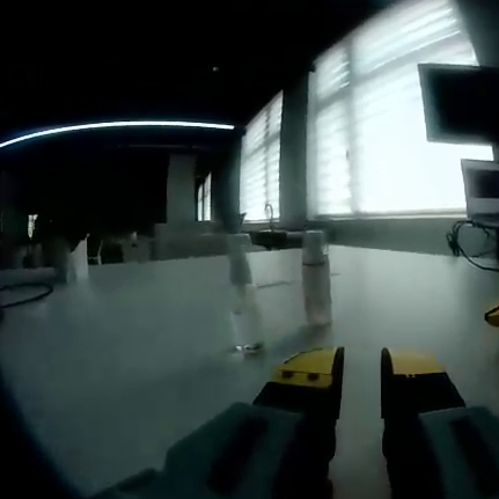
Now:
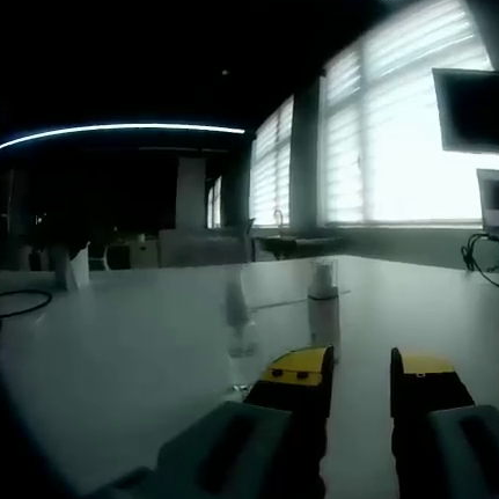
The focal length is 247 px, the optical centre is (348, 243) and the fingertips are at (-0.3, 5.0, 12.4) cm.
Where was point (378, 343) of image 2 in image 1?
[367, 327]
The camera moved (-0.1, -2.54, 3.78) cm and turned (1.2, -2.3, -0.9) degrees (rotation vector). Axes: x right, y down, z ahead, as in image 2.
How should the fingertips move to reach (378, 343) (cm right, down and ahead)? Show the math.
Same point in image 1: (367, 327)
Lens distortion: too large to triangulate
Depth by eye: about 31.7 cm
Right of the camera: about 4.1 cm
Down from the camera: about 13.6 cm
From the fingertips = (right, down, depth) - fingertips = (4.1, 13.6, 31.7) - (-0.3, 5.0, 12.4) = (4.4, 8.6, 19.3) cm
Between the fingers? no
